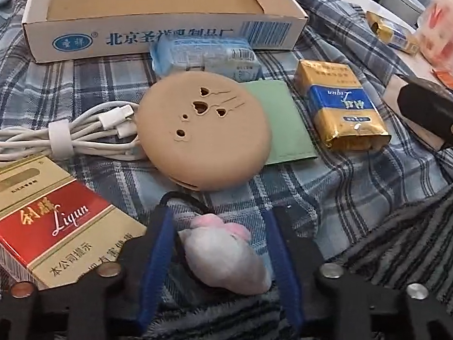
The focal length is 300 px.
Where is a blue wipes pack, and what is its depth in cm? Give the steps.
Location: (203, 56)
Endpoints: (150, 55), (258, 60)
Size in pixels = √((258 − 150)² + (60 − 55)²) = 108 px
Physical size ≈ 8.0 cm
Depth = focal length × physical size / size in pixels = 300 × 8.0 / 108 = 22.2 cm
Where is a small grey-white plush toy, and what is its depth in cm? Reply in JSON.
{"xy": [227, 260], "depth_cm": 10.7}
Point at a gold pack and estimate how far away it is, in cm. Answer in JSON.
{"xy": [344, 109], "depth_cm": 20.4}
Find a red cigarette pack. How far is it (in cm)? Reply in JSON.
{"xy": [48, 226], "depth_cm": 9.9}
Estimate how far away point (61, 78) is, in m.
0.198
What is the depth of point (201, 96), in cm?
18.2
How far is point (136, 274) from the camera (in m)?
0.075
